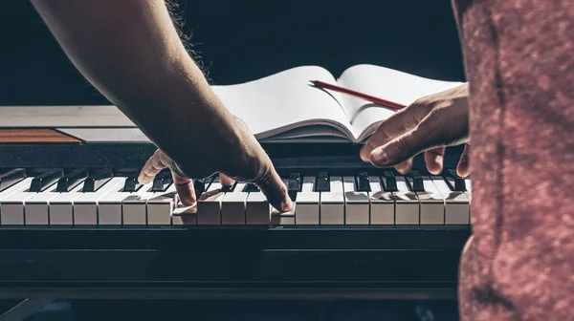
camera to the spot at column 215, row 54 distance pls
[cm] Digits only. 118.4
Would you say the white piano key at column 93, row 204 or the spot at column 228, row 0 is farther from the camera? spot at column 228, row 0
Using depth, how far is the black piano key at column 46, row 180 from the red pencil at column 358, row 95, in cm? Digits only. 34.4
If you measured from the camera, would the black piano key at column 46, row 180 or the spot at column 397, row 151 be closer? spot at column 397, row 151
